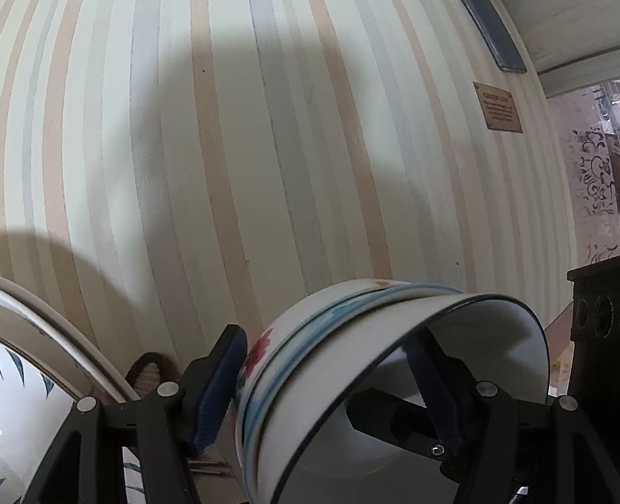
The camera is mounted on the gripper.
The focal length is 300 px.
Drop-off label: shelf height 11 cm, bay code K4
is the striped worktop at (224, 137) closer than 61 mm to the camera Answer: No
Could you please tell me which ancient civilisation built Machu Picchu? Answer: Machu Picchu was built by the Inca civilisation in the 15th century.
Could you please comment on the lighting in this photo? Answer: Fairly dim, with soft shadows.
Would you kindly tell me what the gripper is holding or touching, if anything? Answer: It seems to be at the rim of a white dish.
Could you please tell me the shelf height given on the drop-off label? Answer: The shelf height on the label is 11 cm.
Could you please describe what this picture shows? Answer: A black gripper is positioned around the rim of some stacked white dishes with coloured decoration, on a pale striped surface with another round dish at the left.
